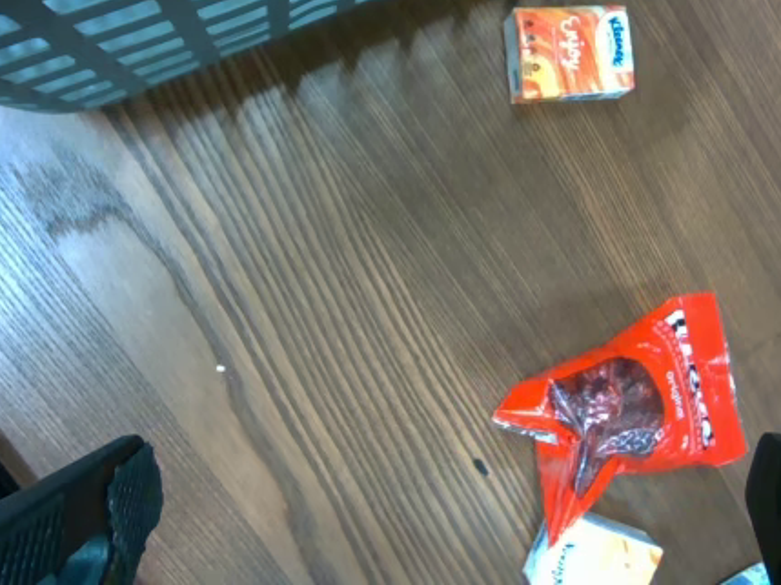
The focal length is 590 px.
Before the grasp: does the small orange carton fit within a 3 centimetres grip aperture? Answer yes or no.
No.

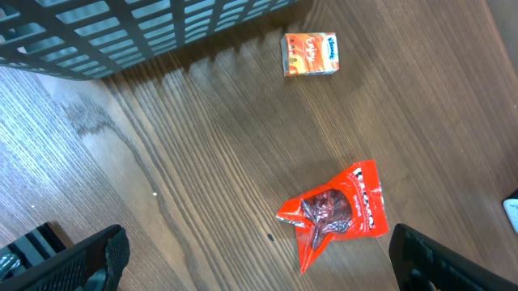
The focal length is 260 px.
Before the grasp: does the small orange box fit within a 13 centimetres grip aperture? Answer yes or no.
Yes.

